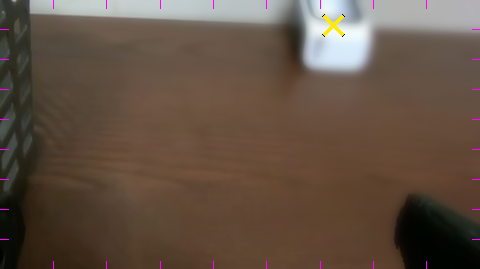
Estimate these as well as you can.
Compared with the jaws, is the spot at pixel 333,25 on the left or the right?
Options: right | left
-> right
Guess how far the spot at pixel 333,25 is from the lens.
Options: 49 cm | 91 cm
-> 49 cm
